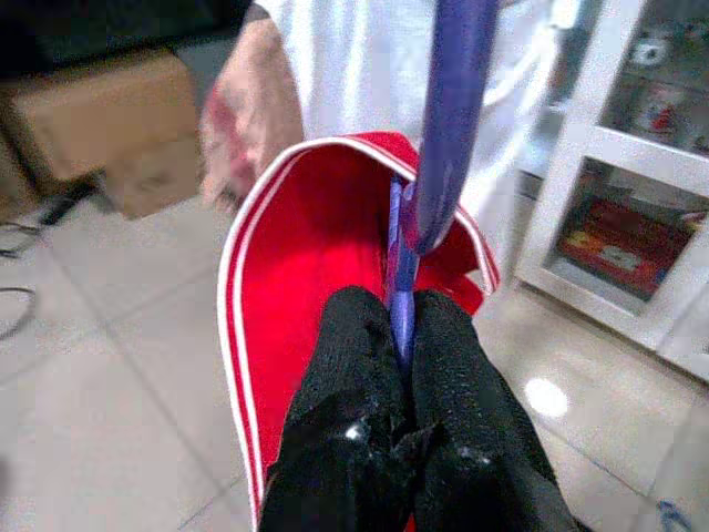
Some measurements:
is the camera less than 200 cm away from the point at column 630, row 358 yep
Pick the nearer of the point at column 126, row 381 and the point at column 412, row 294. point at column 412, row 294
Who is nearer to the camera, the point at column 389, row 386 or the point at column 632, row 284? point at column 389, row 386
Estimate the camera's range to the point at column 126, row 410. (Unit: cm) 89.7
depth of the point at column 329, row 139
(Unit: cm) 13.1
Give the 3D distance separating the point at column 412, row 294 and the point at column 329, row 139. (Unit: cm) 6.3
